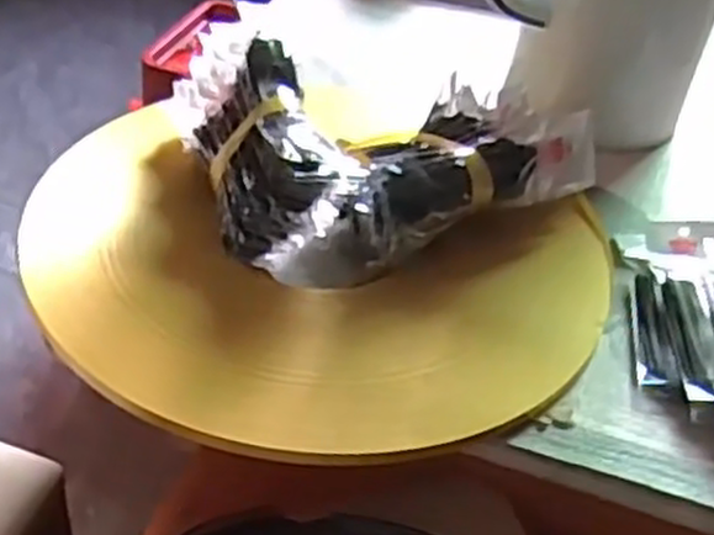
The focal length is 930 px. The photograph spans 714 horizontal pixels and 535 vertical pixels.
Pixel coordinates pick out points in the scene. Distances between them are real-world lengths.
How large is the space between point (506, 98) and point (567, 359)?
0.22m

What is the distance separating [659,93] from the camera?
76.8 cm

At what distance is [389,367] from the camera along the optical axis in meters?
0.54

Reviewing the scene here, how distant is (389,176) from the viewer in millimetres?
573

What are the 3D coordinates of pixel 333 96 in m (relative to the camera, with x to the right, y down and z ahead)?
(-0.021, -0.141, 0.797)

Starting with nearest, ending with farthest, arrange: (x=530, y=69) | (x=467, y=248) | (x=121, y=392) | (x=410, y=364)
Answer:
(x=121, y=392)
(x=410, y=364)
(x=467, y=248)
(x=530, y=69)

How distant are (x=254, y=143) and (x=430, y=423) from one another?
0.699 feet

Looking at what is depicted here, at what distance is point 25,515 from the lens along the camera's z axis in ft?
2.17

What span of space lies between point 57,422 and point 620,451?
2.753 feet

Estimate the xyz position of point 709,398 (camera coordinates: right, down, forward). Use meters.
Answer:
(0.199, 0.075, 0.531)

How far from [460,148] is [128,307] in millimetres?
239

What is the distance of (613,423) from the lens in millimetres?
536

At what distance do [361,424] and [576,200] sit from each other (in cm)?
27.1

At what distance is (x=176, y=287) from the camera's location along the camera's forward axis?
57.3 centimetres

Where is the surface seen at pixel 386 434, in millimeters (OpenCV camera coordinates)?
(16, 92, 503)

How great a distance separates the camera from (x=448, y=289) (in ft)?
2.01

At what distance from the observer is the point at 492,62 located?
0.91 meters

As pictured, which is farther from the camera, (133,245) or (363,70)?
(363,70)

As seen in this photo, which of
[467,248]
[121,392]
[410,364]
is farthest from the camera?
[467,248]

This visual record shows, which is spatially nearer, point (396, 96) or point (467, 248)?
point (467, 248)

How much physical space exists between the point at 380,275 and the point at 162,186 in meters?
0.17

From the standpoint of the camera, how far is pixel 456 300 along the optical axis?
60.5cm

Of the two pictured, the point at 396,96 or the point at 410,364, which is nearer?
the point at 410,364
